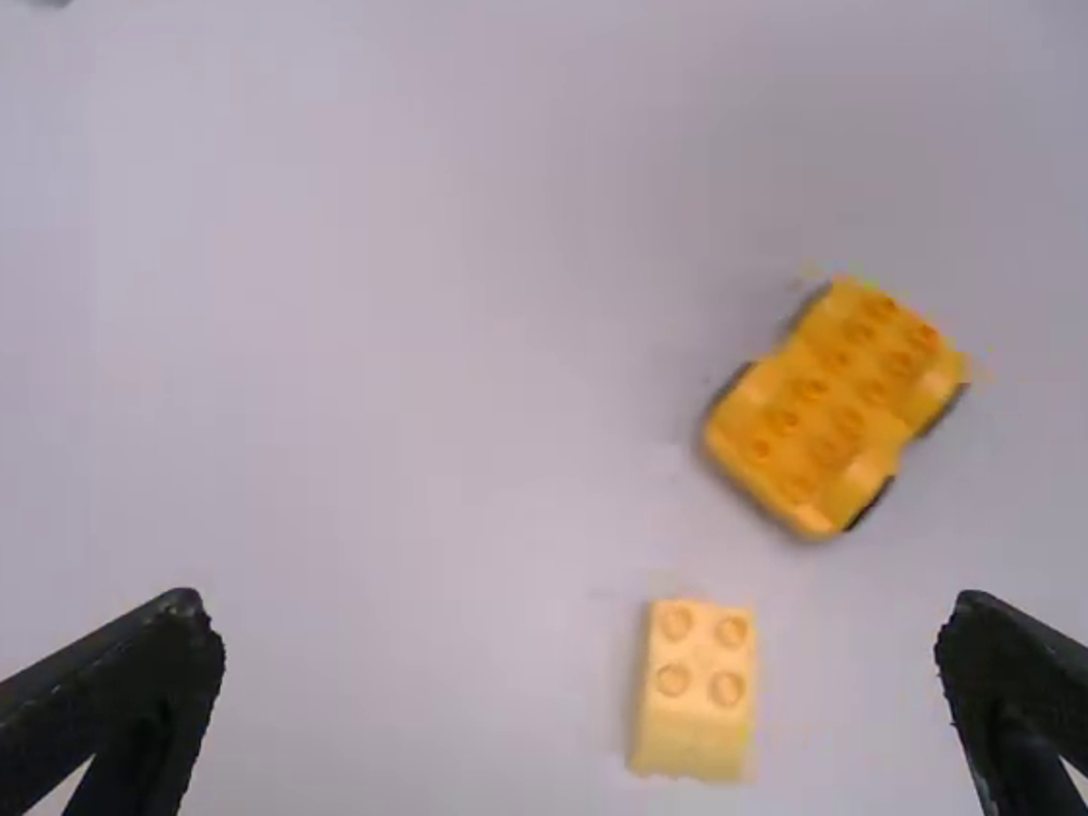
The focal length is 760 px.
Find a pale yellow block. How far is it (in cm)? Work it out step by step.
Position in the image: (698, 675)
Endpoints: (688, 775), (707, 604)
Apparent size = sqrt((707 - 688)^2 + (775 - 604)^2) = 172 px
True size: about 4.9 cm
Depth = focal length * true size / apparent size = 760 * 4.9 / 172 = 21.7 cm
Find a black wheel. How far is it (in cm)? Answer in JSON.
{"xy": [853, 521], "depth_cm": 25.4}
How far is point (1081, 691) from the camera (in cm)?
6.9
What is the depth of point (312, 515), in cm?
25.4
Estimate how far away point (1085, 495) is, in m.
0.28
